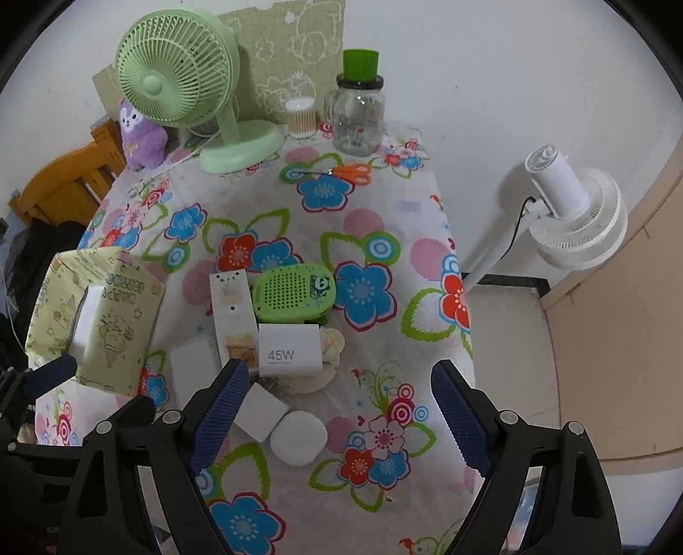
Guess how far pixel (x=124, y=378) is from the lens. 20.9 cm
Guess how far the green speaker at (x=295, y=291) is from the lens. 28.3 cm
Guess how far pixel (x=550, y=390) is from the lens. 88.8 cm
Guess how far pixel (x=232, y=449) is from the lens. 21.6 cm
